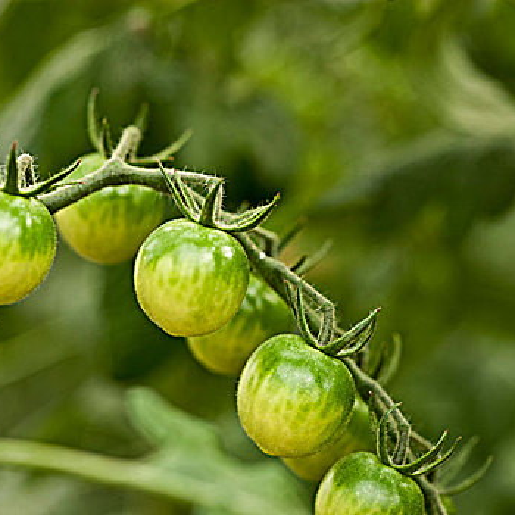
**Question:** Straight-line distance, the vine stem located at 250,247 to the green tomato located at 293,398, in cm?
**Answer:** 3.4

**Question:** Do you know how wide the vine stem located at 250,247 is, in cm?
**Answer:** 0.4

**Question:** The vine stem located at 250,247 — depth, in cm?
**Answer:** 30.0

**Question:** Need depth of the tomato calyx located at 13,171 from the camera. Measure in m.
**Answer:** 0.282

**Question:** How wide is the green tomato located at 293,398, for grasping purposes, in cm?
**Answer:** 2.4

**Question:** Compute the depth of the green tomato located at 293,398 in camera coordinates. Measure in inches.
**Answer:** 11.2

